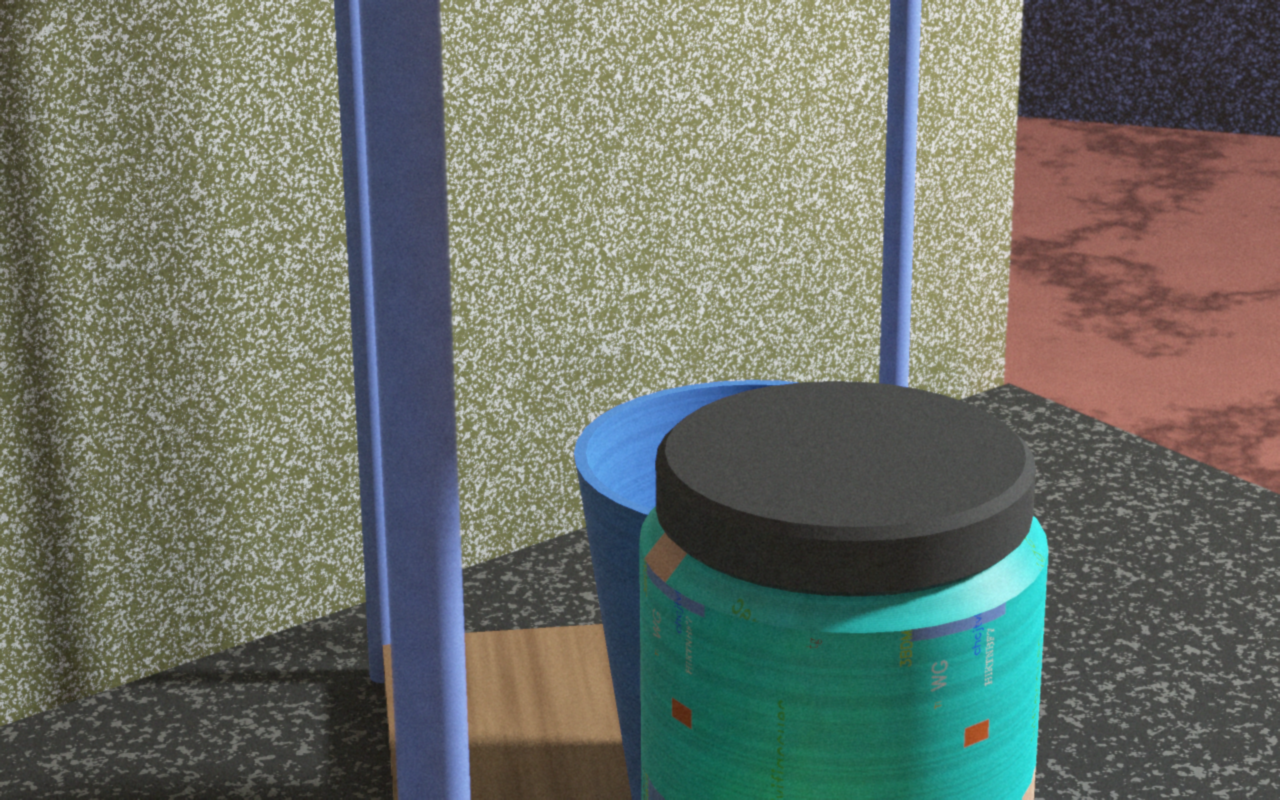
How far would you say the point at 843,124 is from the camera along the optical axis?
0.92m

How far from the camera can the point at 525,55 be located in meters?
0.82

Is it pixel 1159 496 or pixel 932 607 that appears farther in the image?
pixel 1159 496

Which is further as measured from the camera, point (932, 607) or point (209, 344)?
point (209, 344)

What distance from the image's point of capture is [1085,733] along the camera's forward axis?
75.0 centimetres

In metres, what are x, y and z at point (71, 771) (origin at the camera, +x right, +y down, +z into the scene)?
(-0.158, 0.103, 0.735)

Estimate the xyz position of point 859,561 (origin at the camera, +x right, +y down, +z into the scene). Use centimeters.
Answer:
(4.2, 3.1, 50.6)

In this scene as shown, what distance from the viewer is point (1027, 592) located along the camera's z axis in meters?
0.53

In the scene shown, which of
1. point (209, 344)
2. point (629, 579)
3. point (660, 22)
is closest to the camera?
point (629, 579)

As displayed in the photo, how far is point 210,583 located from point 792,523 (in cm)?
34.1

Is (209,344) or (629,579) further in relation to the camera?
(209,344)

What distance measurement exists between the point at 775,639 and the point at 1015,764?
6.4 cm

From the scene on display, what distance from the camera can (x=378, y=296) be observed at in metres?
0.28

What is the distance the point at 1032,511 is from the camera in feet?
1.76

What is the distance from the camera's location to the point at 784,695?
0.52m

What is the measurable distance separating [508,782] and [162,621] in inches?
5.90

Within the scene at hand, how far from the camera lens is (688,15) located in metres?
0.86

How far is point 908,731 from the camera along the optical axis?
51.9 cm

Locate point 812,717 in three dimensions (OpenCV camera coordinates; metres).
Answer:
(0.034, 0.062, 0.517)

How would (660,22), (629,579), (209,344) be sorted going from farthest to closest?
(660,22), (209,344), (629,579)

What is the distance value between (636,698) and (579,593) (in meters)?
0.18

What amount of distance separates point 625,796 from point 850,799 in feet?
0.59

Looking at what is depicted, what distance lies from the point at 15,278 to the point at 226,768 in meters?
0.15
